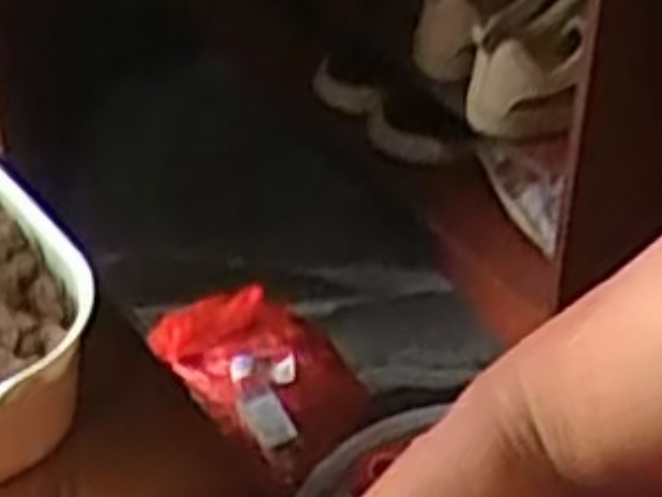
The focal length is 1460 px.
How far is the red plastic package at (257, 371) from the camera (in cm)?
138.9
